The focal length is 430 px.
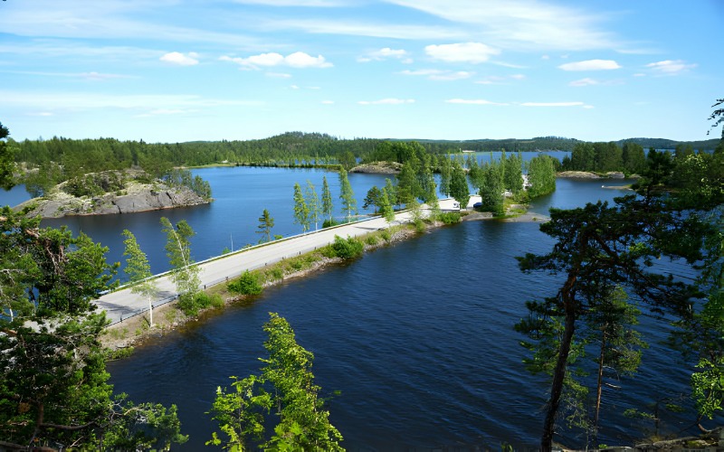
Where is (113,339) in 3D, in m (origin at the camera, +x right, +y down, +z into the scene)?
(-21.40, 9.78, 36.78)

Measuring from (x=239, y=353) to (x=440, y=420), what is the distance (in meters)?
17.6

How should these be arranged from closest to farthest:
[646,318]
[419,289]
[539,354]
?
[539,354] → [646,318] → [419,289]

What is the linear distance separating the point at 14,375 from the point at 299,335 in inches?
1067

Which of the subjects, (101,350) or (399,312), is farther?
(399,312)

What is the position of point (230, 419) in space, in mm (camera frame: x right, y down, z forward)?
(-4883, 7165, 15836)

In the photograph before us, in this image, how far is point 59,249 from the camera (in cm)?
1279

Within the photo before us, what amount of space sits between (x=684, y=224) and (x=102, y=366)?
63.4ft

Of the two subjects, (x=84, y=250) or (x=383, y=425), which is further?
(x=383, y=425)

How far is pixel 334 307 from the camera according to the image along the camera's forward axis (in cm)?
4575

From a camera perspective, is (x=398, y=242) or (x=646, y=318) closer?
(x=646, y=318)

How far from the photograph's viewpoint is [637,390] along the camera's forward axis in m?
29.7

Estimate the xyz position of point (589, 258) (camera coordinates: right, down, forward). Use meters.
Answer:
(7.67, 1.11, 14.40)

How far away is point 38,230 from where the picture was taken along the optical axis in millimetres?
12914

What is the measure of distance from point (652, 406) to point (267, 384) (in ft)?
85.1

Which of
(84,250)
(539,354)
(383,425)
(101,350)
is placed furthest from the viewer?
(383,425)

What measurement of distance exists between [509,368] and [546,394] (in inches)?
159

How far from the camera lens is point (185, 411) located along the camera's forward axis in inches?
1110

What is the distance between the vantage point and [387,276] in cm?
5712

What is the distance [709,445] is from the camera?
19.8 meters

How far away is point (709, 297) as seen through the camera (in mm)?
12422

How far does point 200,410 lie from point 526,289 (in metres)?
37.0

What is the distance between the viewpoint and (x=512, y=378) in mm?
31578
